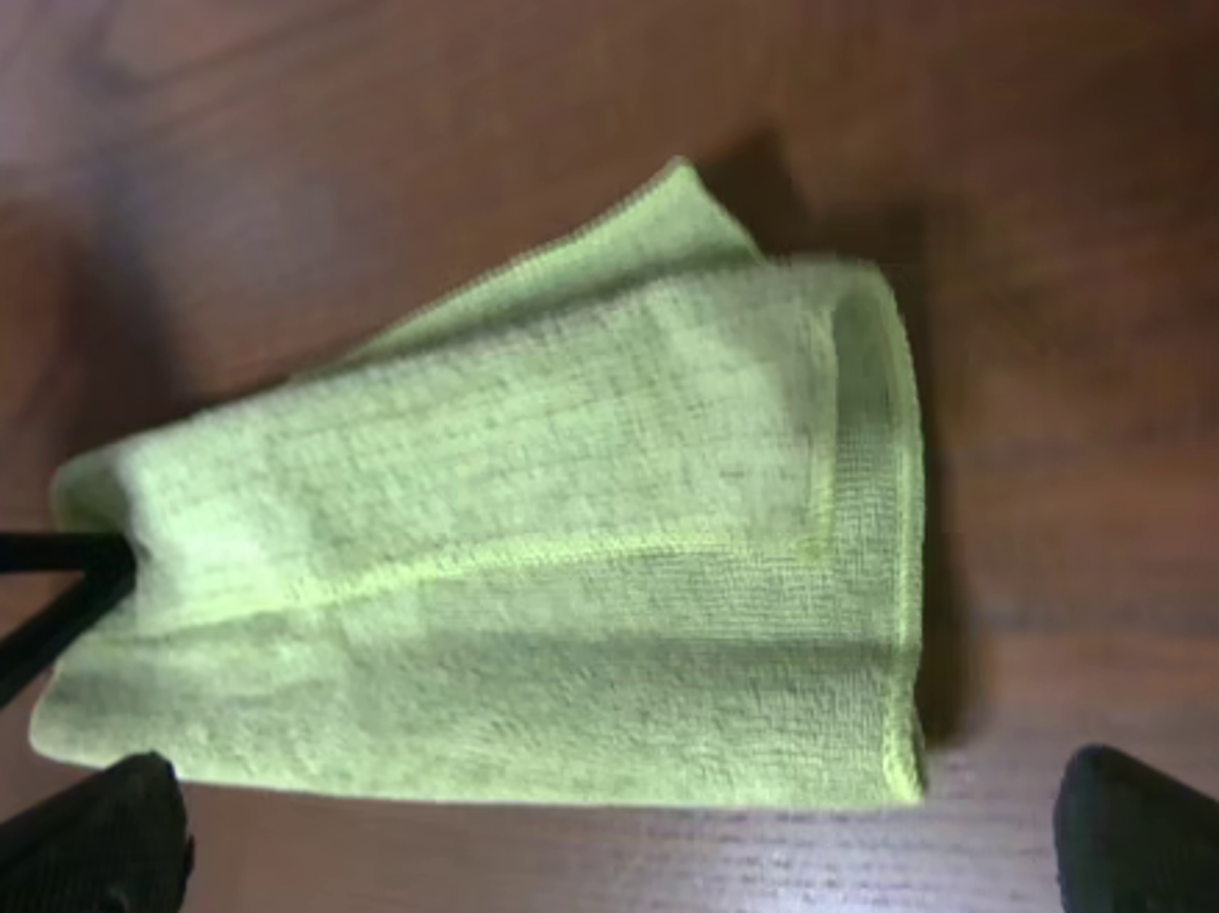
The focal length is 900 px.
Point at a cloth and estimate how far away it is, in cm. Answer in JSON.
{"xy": [531, 553], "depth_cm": 20.6}
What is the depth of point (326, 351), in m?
0.265
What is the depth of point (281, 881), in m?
0.280
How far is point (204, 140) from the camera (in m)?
0.302
